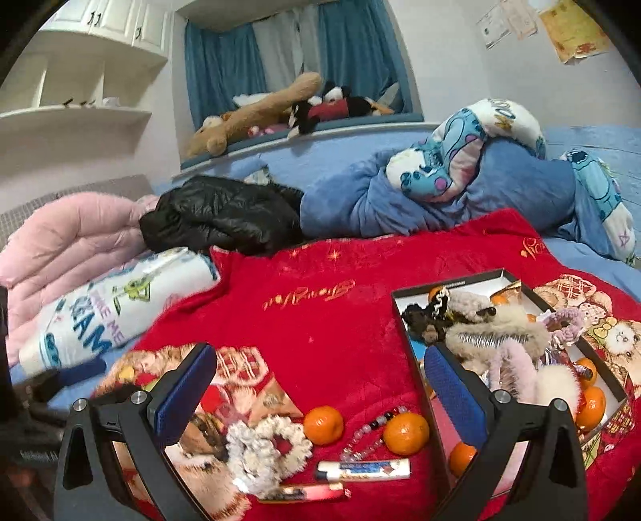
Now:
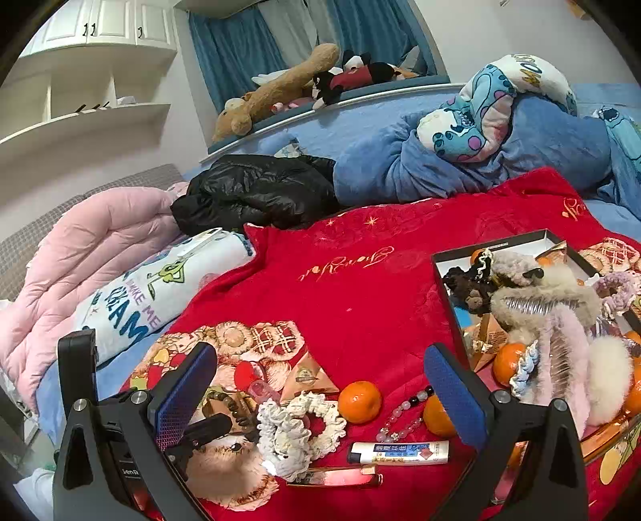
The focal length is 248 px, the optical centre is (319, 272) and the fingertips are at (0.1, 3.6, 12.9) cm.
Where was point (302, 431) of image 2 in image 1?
[271, 451]
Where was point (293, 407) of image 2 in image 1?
[261, 429]
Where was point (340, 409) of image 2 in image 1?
[305, 432]
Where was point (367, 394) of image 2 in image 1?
[331, 418]
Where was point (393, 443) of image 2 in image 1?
[356, 462]
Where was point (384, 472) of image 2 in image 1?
[350, 487]
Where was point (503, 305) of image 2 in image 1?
[457, 339]
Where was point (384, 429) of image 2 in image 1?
[347, 450]
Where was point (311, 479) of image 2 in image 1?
[281, 496]
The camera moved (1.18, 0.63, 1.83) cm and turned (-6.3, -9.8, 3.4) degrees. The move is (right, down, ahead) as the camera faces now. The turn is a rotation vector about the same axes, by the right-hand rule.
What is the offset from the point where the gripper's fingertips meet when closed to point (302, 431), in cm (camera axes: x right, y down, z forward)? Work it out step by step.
In image 1: (271, 451)
Lens distortion: too large to triangulate
Estimated depth ≈ 16.5 cm
Right of the camera ≈ -1.4 cm
Down from the camera ≈ 12.5 cm
From the fingertips = (right, down, depth) - fingertips = (-1.4, 12.5, 16.5) - (0.1, 3.6, 12.9) = (-1.5, 8.9, 3.6) cm
Between the fingers? no
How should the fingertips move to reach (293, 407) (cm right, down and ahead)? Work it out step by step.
In image 1: (261, 429)
Lens distortion: too large to triangulate
Estimated depth ≈ 19.2 cm
Right of the camera ≈ -2.3 cm
Down from the camera ≈ 11.8 cm
From the fingertips = (right, down, depth) - fingertips = (-2.3, 11.8, 19.2) - (0.1, 3.6, 12.9) = (-2.4, 8.2, 6.3) cm
Between the fingers? no
